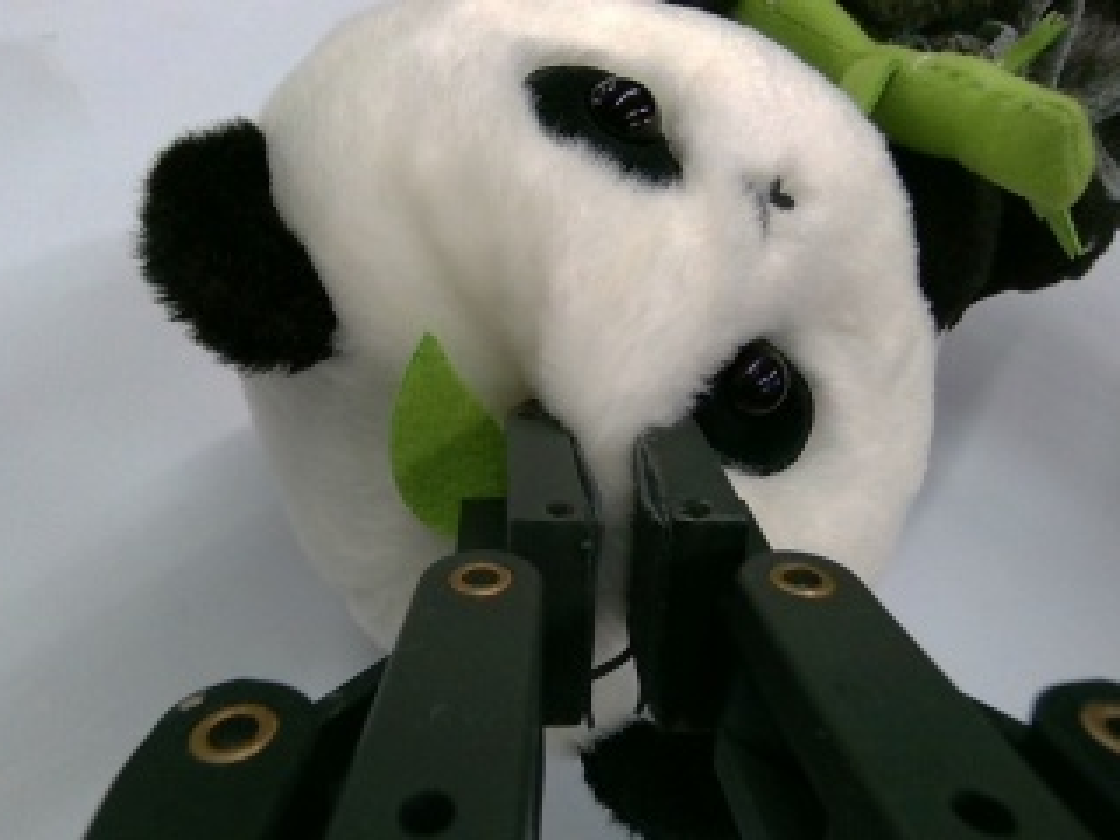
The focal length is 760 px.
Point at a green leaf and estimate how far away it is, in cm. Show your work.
Location: (442, 435)
Edge pixels: (394, 471), (480, 406)
Size in pixels = √((480 − 394)² + (471 − 406)²) = 108 px
True size ≈ 1.5 cm
Distance from the camera = focal length × true size / size in pixels = 760 × 1.5 / 108 = 10.6 cm
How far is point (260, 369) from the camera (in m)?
0.098
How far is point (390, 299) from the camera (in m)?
0.099
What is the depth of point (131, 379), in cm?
18.7
